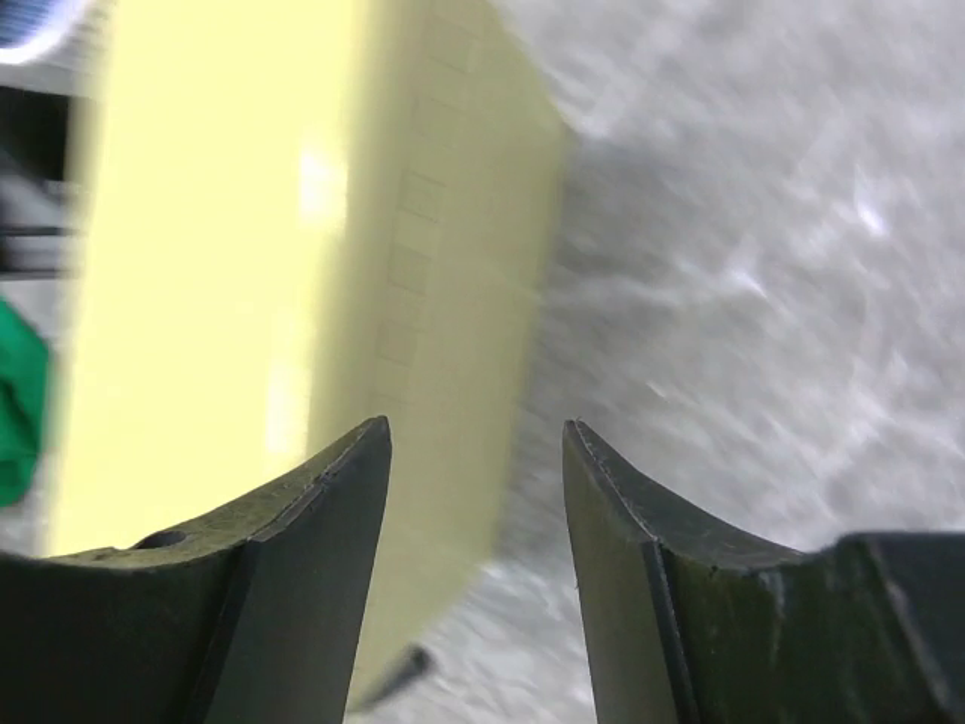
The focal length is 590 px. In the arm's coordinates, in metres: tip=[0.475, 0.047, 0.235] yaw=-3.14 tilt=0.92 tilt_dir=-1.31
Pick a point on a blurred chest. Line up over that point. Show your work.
Blurred chest: pixel (270, 302)
Where the gripper would land: (603, 390)
Error right in the picture ≈ -0.079 m
Error up in the picture ≈ 0.037 m
Picture right, in the arm's axes = (cos(yaw), sin(yaw)) = (cos(-3.14), sin(-3.14)) = (-1.000, -0.002)
Picture up, in the arm's axes = (-sin(yaw), cos(yaw)) = (0.002, -1.000)
Move = error right * picture right + error up * picture up = -0.079 * (-1.000, -0.002) + 0.037 * (0.002, -1.000) = (0.079, -0.037) m
Goal = tip + move = (0.475, 0.047) + (0.079, -0.037) = (0.554, 0.010) m
Distance to move = sqrt(0.079^2 + (-0.037)^2) = 0.087 m
Lined up before moving (within 0.02 m)? 0.087 >= 0.02, so no
